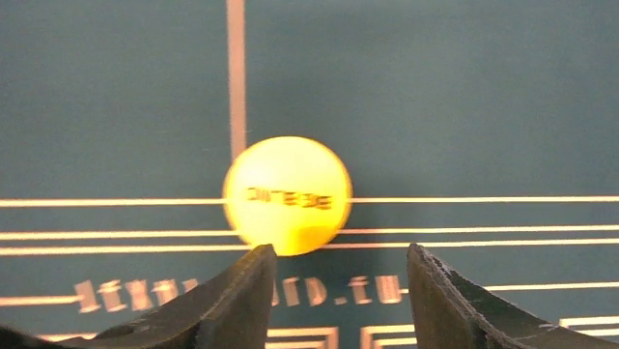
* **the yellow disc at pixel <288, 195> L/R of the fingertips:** Left.
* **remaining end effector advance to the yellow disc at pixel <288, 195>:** 29 millimeters.
